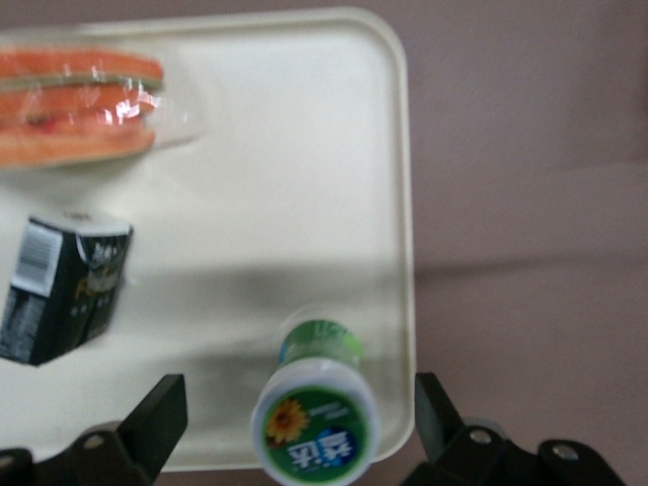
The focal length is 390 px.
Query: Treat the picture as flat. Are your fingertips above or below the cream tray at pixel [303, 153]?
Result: Below
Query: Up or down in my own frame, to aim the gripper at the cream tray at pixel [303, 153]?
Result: Up
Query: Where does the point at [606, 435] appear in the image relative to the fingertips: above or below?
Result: Below
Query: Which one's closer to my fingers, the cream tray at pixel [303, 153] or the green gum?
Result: The green gum
